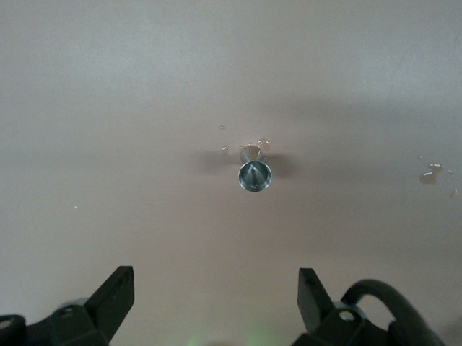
Compute the depth of the metal jigger seen at column 255, row 176 in camera coordinates. I need it in mm. Just the number.

413

Before approaching the metal jigger seen at column 255, row 176, how far must I move horizontally and vertically to be lined up (mm)?

right by 42, up by 40

